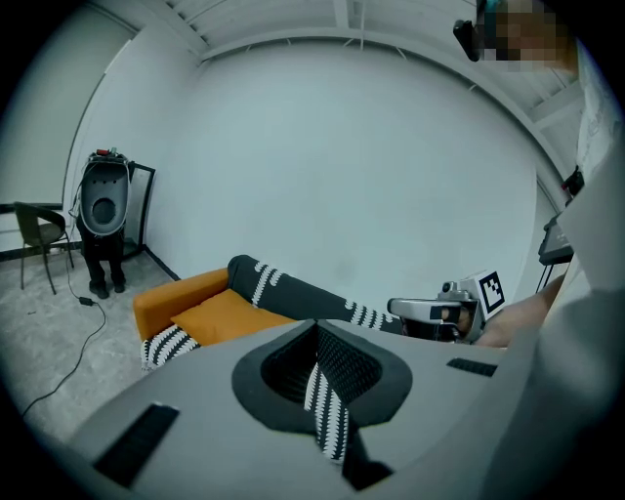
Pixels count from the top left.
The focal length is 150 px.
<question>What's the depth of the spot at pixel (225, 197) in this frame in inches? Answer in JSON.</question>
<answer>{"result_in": 37.4}</answer>
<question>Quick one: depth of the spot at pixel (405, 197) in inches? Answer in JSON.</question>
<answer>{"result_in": 29.6}</answer>
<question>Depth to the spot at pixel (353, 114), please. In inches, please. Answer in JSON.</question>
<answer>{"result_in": 29.7}</answer>
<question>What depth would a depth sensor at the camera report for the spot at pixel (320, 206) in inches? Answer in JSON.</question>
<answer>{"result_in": 33.2}</answer>
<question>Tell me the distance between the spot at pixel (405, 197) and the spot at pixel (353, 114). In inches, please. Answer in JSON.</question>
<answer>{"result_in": 25.6}</answer>
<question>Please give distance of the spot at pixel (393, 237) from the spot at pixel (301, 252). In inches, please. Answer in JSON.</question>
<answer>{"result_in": 21.6}</answer>
